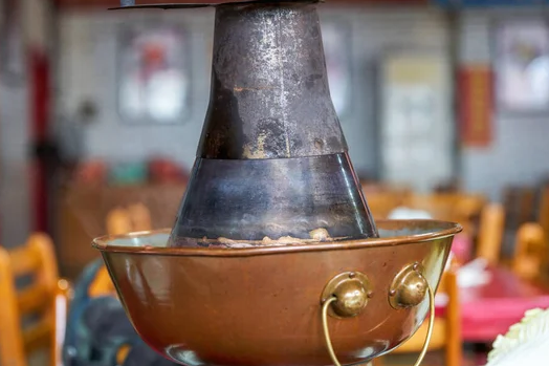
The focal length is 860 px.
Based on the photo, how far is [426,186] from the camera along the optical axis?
36.0ft

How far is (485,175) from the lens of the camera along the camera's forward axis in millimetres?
10898

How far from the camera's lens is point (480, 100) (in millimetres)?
10867

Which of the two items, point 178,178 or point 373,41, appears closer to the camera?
point 178,178

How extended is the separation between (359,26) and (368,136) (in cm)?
144

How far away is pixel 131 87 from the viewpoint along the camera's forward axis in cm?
1114

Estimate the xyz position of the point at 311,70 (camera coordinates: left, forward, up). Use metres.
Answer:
(-0.04, 0.97, 0.13)

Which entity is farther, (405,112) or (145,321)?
(405,112)

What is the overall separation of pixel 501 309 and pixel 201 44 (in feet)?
29.9

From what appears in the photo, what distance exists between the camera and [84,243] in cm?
901

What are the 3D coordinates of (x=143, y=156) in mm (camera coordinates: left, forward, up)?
(1721, 11248, 343)

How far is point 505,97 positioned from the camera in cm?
1091

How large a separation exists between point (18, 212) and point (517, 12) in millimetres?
6577

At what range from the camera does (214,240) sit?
3.05 ft

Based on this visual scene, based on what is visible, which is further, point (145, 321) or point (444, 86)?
point (444, 86)

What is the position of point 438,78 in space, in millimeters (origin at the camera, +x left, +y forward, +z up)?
(-2038, 10745, 1302)

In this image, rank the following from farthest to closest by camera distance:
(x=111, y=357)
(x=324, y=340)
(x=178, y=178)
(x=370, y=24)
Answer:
(x=370, y=24) → (x=178, y=178) → (x=111, y=357) → (x=324, y=340)

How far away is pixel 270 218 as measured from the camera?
91 centimetres

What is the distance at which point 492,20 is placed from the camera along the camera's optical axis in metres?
10.9

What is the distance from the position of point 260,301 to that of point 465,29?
1059cm

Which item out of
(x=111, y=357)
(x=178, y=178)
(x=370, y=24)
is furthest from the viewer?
(x=370, y=24)

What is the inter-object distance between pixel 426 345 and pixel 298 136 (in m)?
0.27

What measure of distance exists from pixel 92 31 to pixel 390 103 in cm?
393
